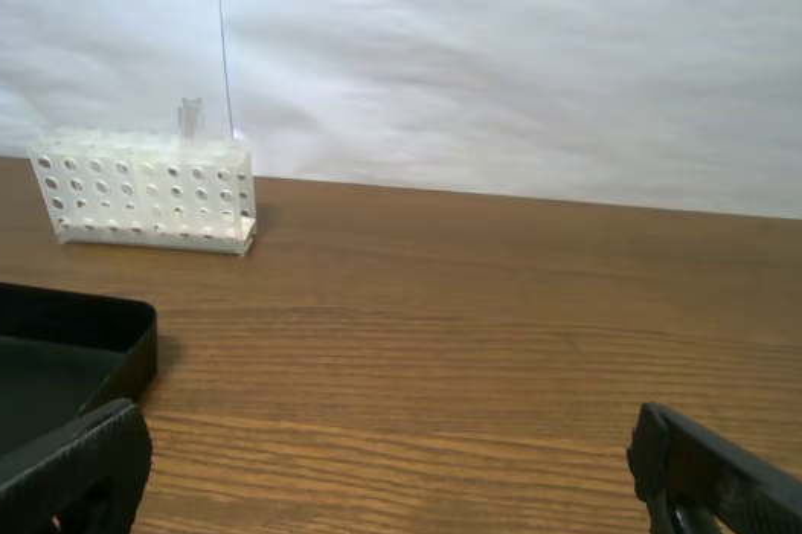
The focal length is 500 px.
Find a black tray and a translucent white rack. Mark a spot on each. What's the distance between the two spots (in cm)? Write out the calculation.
Black tray: at (66, 357), depth ≈ 34.1 cm
Translucent white rack: at (148, 189), depth ≈ 44.1 cm
Difference across the image ≈ 13.3 cm
Depth difference = 44.1 - 34.1 = 10.0 cm
Total distance = √(difference across the image² + depth difference²) = √(13.3² + 10.0²) = 16.6 cm
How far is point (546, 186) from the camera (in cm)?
62.6
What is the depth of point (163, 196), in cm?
44.4
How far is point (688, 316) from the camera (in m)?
0.44
